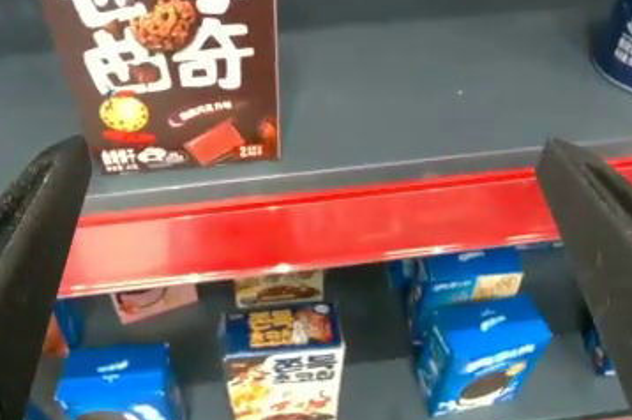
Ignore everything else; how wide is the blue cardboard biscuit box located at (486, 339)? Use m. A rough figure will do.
0.12 m
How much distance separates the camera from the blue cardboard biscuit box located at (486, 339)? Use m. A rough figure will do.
0.51 m
